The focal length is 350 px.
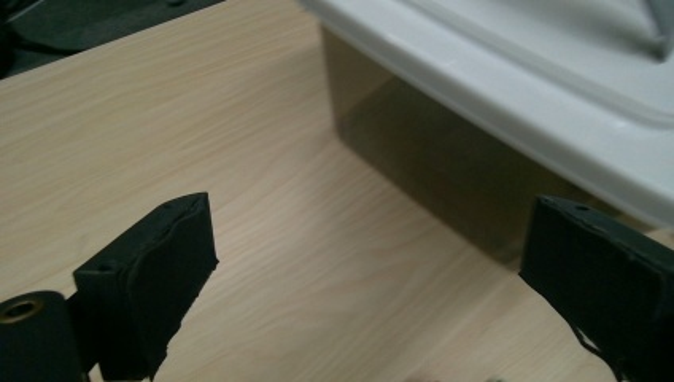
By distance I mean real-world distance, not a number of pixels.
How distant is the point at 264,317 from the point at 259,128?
6.20 inches

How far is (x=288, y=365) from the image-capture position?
20.5 cm

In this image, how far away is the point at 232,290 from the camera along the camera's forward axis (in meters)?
0.227

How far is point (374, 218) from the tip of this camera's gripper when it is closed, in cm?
14.3

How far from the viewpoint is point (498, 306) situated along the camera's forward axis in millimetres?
222

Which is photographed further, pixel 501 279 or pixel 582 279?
pixel 501 279

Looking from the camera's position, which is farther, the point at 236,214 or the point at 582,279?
the point at 236,214

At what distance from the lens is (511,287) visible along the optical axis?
0.228 meters

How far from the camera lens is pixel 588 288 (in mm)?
74

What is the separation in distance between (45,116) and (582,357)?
454 millimetres

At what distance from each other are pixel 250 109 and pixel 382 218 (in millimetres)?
155

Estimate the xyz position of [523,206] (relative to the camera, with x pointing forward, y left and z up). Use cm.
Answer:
(25.9, -14.3, -1.2)

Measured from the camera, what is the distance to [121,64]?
0.341 metres

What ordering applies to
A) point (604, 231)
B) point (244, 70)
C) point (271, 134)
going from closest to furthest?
point (604, 231)
point (271, 134)
point (244, 70)

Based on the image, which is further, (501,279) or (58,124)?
(58,124)

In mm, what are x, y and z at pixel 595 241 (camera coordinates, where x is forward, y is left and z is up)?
(71, -54, -11)

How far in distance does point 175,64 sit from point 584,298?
372 millimetres

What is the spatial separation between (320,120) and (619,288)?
0.258 metres

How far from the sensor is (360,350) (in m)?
0.209

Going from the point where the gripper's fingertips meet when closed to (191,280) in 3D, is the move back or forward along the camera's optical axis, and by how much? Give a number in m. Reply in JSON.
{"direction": "back", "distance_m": 0.033}

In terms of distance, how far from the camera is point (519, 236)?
0.808 feet

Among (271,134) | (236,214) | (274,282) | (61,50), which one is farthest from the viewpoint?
(61,50)

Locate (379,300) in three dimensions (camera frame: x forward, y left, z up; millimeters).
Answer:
(224, -29, -71)

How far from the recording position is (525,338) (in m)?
0.212

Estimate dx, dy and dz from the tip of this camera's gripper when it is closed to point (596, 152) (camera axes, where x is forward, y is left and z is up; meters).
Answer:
(0.022, -0.093, 0.022)

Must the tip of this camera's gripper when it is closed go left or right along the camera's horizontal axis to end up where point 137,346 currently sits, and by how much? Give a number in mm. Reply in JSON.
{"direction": "left", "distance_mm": 47}

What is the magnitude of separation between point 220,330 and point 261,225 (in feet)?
0.244
